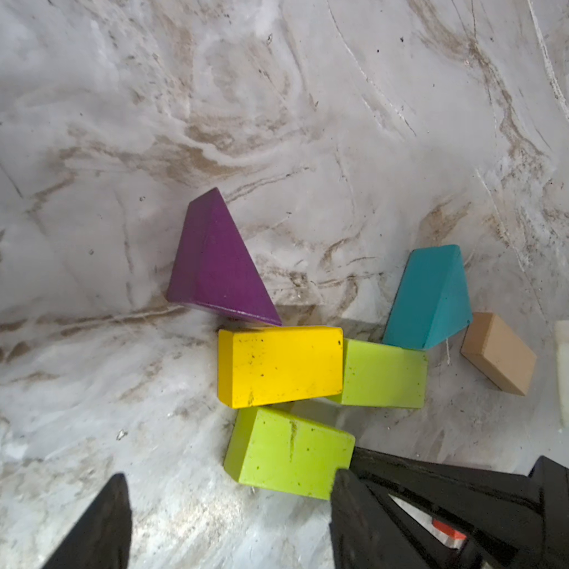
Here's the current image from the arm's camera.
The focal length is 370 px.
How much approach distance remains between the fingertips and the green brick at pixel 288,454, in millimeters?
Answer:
52 millimeters.
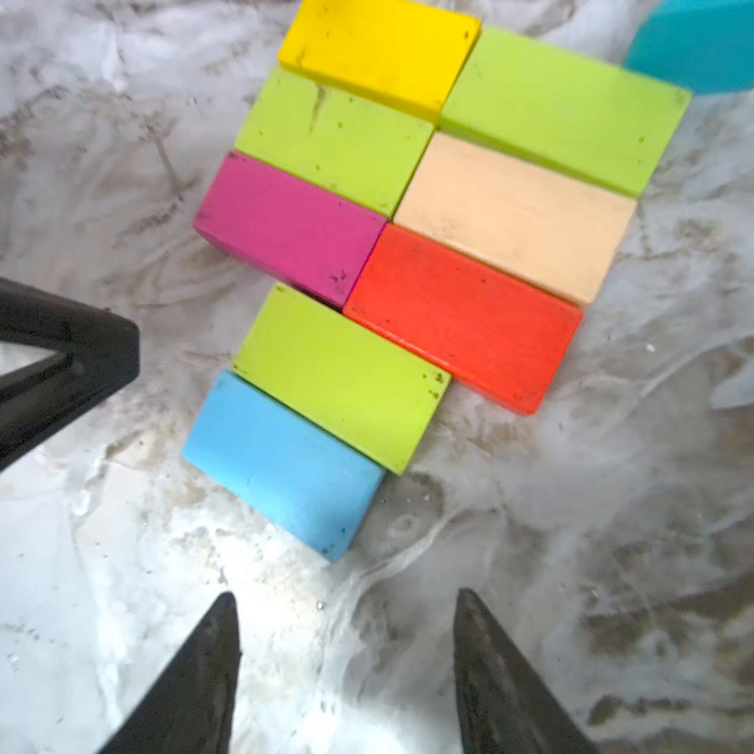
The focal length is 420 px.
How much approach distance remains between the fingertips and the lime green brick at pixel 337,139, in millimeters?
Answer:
86 millimeters.
